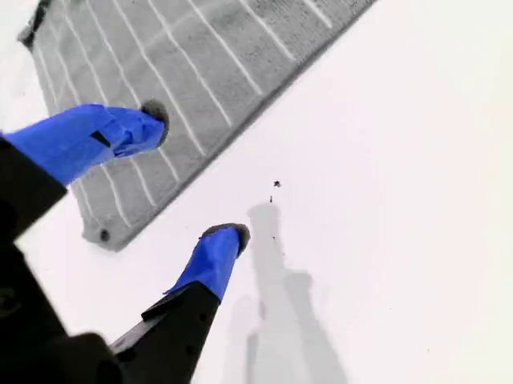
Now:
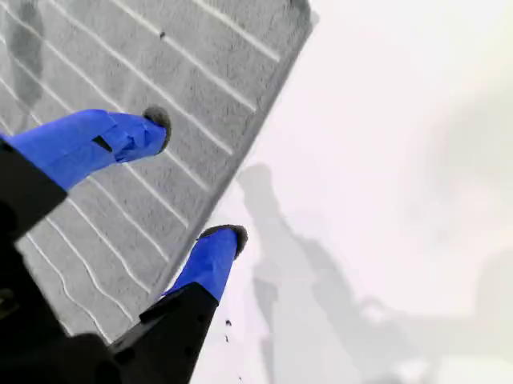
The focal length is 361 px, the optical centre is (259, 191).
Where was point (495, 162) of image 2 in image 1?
out of view
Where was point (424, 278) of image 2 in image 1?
out of view
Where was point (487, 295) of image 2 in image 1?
out of view
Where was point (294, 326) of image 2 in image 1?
[352, 223]
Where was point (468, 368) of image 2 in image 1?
out of view
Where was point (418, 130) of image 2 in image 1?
out of view
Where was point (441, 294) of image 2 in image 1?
out of view
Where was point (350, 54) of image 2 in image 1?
out of view
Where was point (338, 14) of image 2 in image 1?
out of view
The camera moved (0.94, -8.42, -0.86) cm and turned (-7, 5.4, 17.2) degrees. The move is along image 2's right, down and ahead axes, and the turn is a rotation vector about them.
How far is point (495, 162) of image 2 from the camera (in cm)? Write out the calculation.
Same point in image 1: out of view, so can't triangulate
Depth by eye ≈ 13.7 cm
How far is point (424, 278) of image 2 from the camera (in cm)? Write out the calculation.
Same point in image 1: out of view, so can't triangulate
Depth by eye ≈ 15.1 cm
